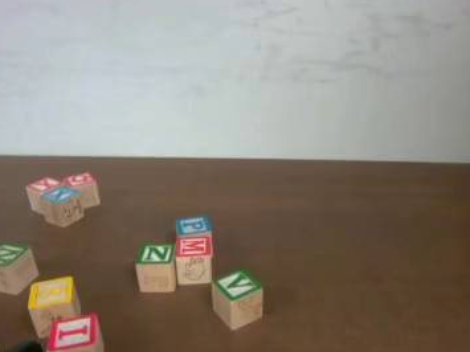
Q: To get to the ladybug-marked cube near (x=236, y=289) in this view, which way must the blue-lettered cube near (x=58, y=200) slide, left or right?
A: right
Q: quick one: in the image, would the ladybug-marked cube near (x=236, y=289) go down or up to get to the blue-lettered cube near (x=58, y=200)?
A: up
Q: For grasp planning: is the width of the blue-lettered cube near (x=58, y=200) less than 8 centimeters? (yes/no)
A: yes
